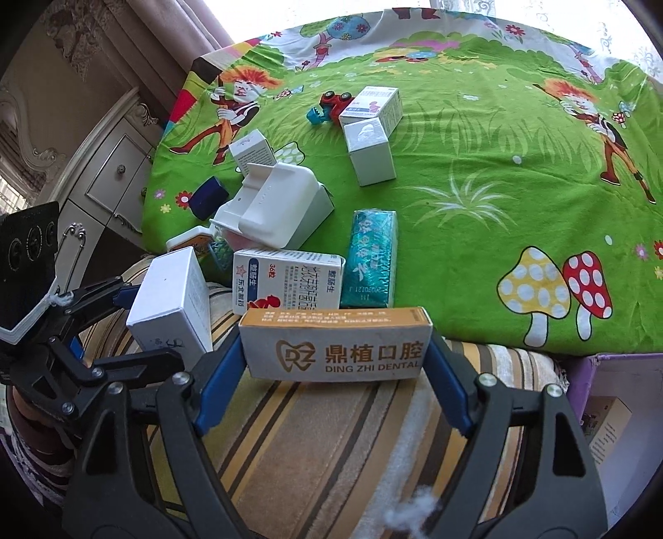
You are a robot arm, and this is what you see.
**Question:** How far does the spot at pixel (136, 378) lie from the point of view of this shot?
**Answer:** The camera is 8.3 centimeters from the spot at pixel (136, 378).

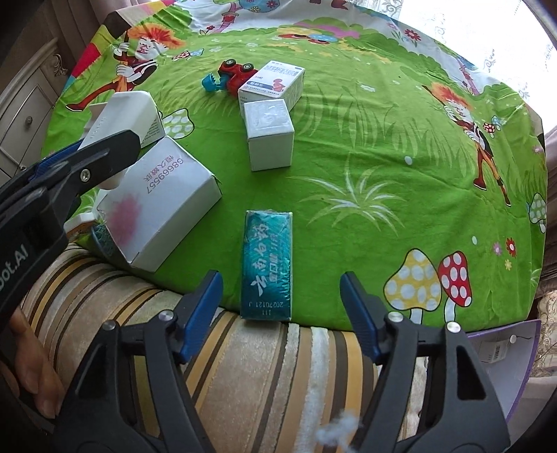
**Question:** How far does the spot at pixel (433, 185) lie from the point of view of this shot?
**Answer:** The camera is 18.5 centimeters from the spot at pixel (433, 185).

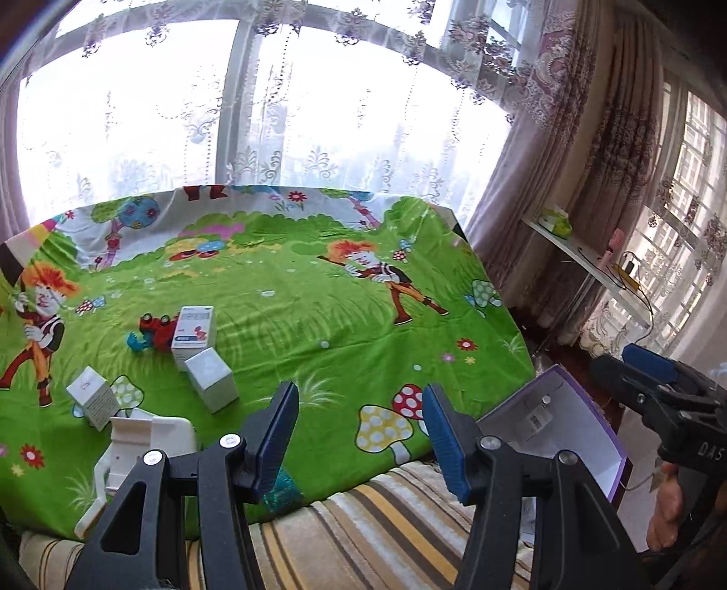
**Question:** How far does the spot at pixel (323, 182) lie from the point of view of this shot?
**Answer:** The camera is 71.1 centimeters from the spot at pixel (323, 182).

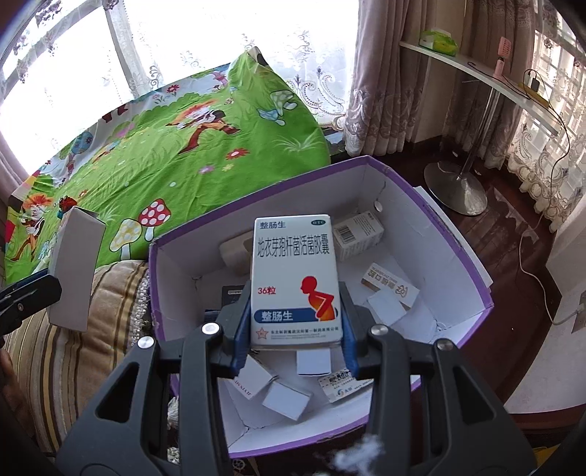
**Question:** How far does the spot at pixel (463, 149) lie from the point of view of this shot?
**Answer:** The camera is 113.7 centimeters from the spot at pixel (463, 149).

